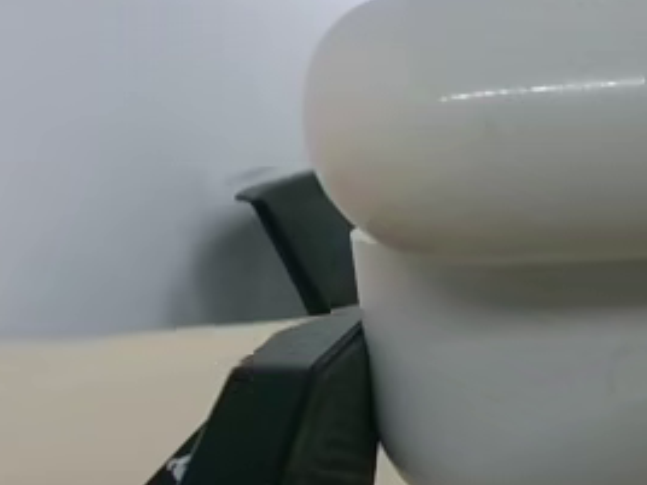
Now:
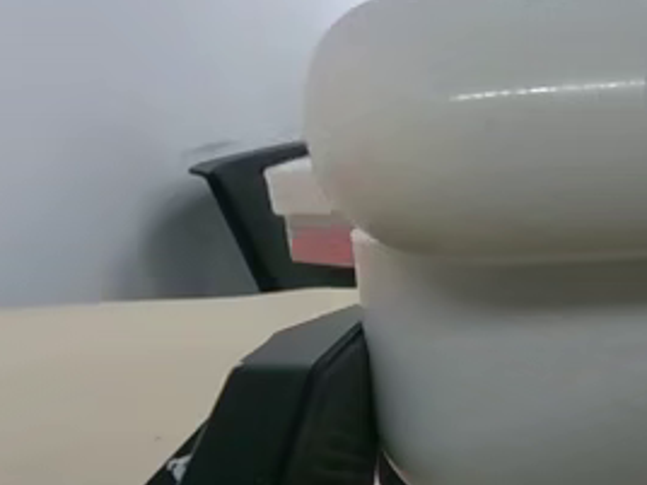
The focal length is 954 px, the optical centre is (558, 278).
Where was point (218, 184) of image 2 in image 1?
[265, 210]
